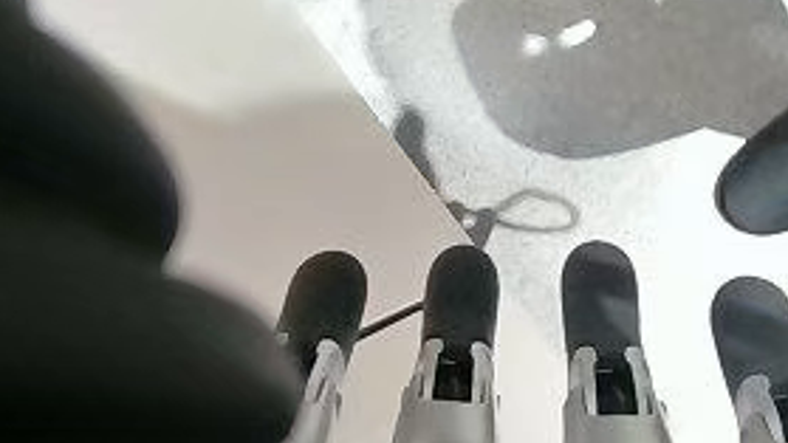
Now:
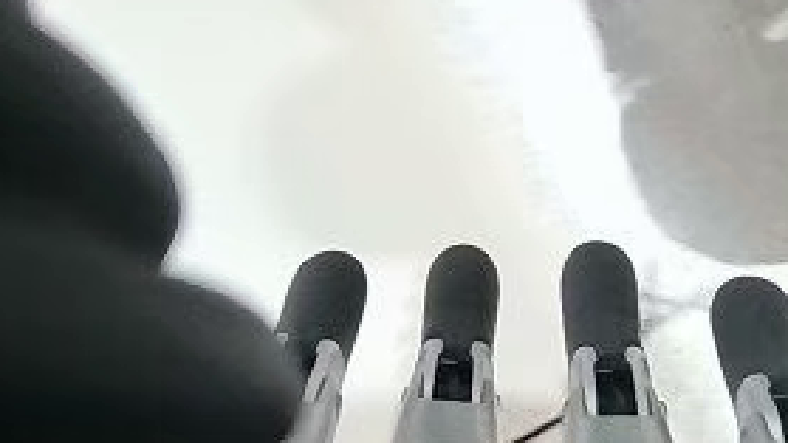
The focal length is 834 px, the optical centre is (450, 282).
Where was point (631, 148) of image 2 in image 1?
[468, 48]
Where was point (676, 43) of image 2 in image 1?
out of view
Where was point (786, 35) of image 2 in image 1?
out of view
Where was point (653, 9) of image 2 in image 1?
out of view
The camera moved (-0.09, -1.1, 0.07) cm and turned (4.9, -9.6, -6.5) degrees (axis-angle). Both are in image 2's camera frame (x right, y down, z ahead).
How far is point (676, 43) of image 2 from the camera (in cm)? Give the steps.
In image 1: out of view, so can't triangulate
Depth ~ 55.8 cm
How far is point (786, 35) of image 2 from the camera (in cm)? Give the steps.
In image 1: out of view, so can't triangulate
Depth ~ 53.5 cm
